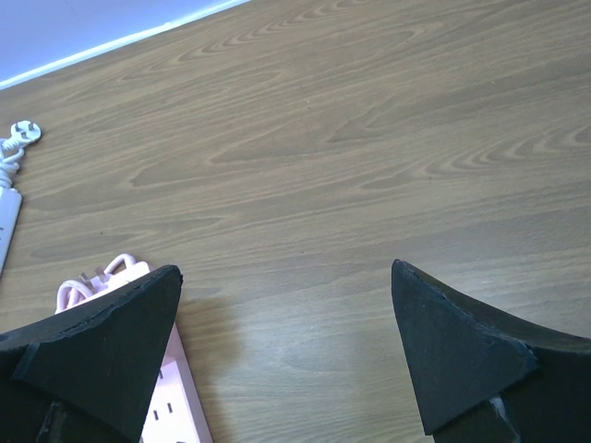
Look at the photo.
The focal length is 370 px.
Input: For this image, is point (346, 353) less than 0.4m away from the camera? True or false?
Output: true
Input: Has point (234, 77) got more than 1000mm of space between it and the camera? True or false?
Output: false
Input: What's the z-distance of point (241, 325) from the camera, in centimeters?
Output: 32.8cm
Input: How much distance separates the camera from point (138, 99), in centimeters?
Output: 48.1cm
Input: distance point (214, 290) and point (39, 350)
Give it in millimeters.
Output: 282mm
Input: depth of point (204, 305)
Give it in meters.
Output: 0.345m
